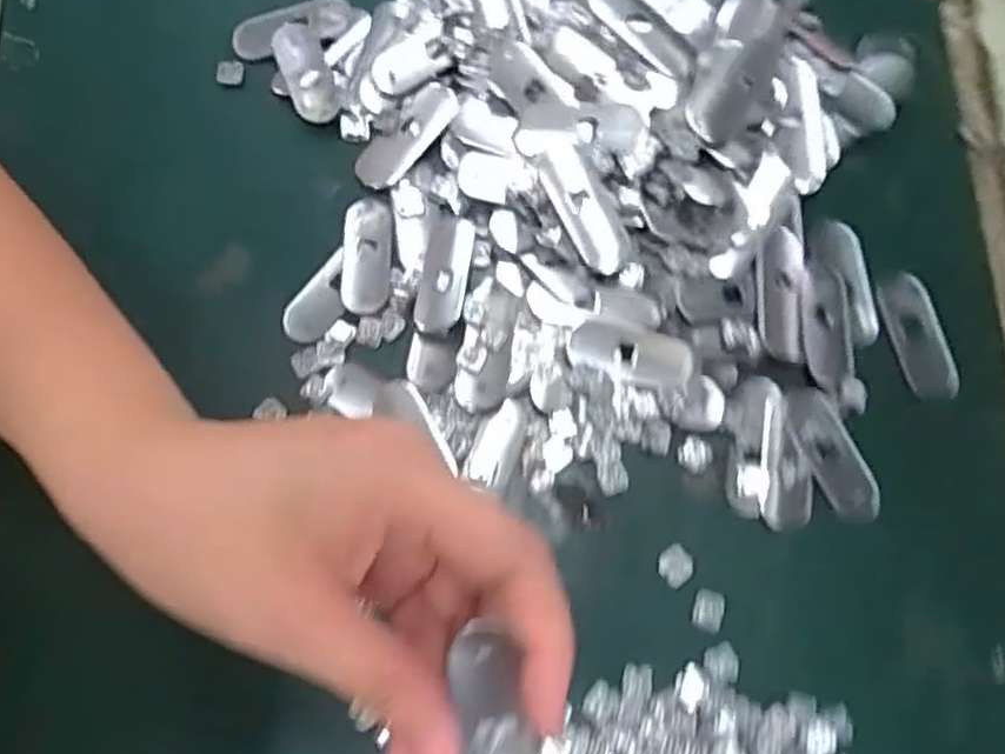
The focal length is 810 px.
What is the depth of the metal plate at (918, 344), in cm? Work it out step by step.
Edges: (892, 276), (941, 400)
Actual size ≈ 5.1 cm
Size in the image = √((941 − 892)² + (400 − 276)²) = 133 px
Distance = focal length × actual size ÷ size in the image = 810 × 5.1 ÷ 133 = 31.1 cm
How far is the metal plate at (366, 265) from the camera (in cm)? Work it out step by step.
Edges: (369, 197), (364, 319)
Actual size ≈ 4.8 cm
Size in the image = √((369 − 364)² + (319 − 197)²) = 122 px
Distance = focal length × actual size ÷ size in the image = 810 × 4.8 ÷ 122 = 31.9 cm
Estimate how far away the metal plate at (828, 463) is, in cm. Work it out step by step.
Edges: (793, 390), (868, 522)
Actual size ≈ 5.6 cm
Size in the image = √((868 − 793)² + (522 − 390)²) = 152 px
Distance = focal length × actual size ÷ size in the image = 810 × 5.6 ÷ 152 = 29.8 cm
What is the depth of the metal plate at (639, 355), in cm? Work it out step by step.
Edges: (567, 340), (696, 371)
Actual size ≈ 4.9 cm
Size in the image = √((696 − 567)² + (371 − 340)²) = 133 px
Distance = focal length × actual size ÷ size in the image = 810 × 4.9 ÷ 133 = 29.8 cm
